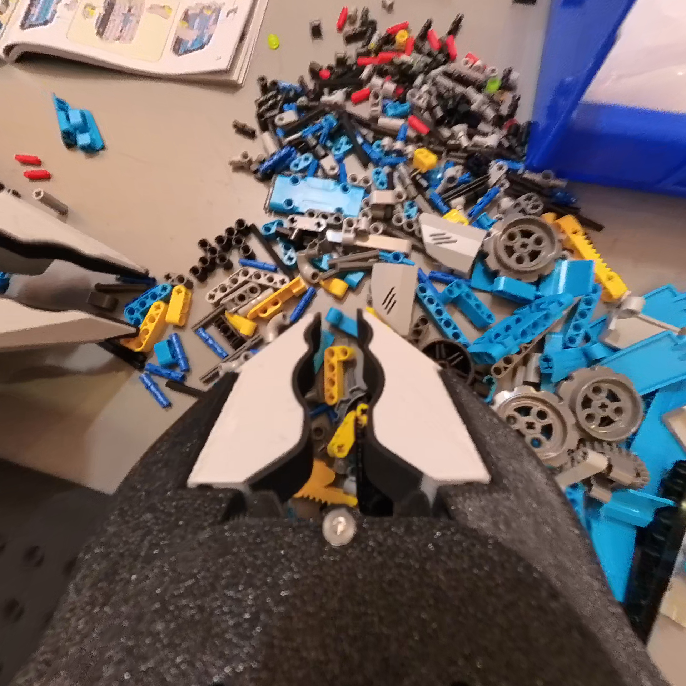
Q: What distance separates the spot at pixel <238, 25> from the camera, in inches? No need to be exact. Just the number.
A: 8
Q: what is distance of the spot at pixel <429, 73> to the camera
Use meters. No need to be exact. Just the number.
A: 0.19
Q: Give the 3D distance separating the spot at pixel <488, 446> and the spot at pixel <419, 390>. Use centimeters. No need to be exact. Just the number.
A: 2
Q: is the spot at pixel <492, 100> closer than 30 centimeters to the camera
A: yes
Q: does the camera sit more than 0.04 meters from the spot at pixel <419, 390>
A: yes
